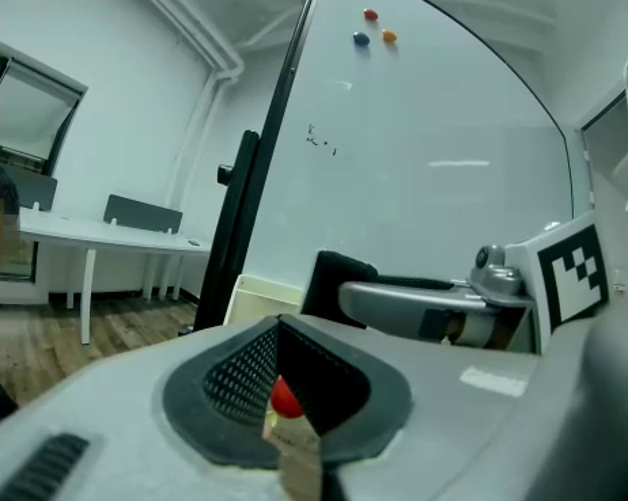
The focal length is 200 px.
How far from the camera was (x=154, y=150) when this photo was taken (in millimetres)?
1446

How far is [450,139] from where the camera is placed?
29.2 centimetres

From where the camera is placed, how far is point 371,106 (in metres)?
0.252

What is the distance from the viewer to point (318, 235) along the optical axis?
0.247 m

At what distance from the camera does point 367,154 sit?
0.835 ft

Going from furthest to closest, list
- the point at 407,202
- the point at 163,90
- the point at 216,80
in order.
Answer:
the point at 216,80 → the point at 163,90 → the point at 407,202

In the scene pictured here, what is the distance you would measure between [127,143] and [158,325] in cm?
170.1

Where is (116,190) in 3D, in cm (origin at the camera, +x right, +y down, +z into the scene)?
(-171.3, -48.3, 122.8)

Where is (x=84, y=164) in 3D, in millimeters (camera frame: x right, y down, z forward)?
(-1773, -628, 900)

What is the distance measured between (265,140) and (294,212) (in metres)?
0.094

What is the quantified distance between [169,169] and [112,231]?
0.975 meters

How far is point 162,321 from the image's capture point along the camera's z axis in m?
1.579

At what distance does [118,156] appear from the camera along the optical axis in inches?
45.28

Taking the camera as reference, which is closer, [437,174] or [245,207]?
[245,207]

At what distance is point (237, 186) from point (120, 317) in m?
1.997

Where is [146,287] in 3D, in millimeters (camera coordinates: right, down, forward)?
(-1770, 462, 1762)

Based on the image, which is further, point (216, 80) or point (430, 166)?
point (216, 80)

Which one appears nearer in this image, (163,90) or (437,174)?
(437,174)

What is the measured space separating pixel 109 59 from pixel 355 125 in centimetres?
217.3

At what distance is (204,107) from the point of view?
176.7cm

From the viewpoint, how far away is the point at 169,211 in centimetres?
176.6

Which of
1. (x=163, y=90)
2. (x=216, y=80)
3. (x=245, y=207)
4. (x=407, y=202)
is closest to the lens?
(x=245, y=207)

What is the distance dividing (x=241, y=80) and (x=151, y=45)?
111.8 cm
